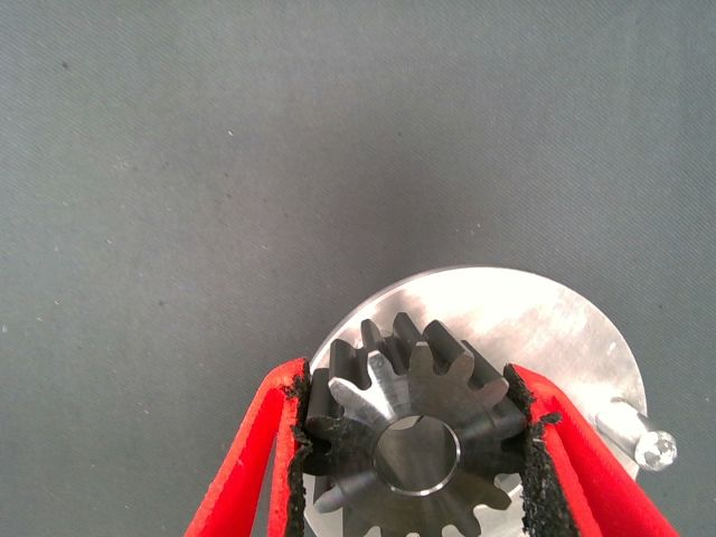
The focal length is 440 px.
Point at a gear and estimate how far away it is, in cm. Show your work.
Location: (411, 418)
Edges: (305, 425), (525, 425)
Size in pixels = 525 − 305 = 220 px
True size ≈ 4.0 cm
Depth = focal length × true size ÷ size in pixels = 440 × 4.0 ÷ 220 = 8.0 cm
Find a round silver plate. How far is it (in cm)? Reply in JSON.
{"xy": [520, 318], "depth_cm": 15.8}
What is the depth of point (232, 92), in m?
0.14
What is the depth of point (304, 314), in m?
0.15
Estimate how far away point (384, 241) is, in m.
0.15
